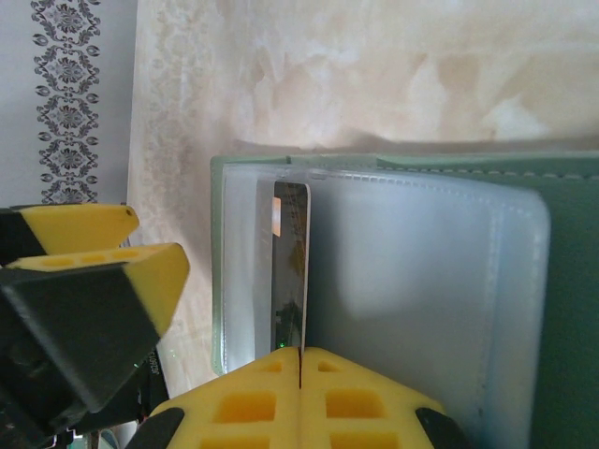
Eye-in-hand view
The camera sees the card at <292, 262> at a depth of 10.9 cm.
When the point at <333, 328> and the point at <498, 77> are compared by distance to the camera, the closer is the point at <498, 77>.
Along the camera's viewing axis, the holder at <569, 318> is 5.5 cm out.
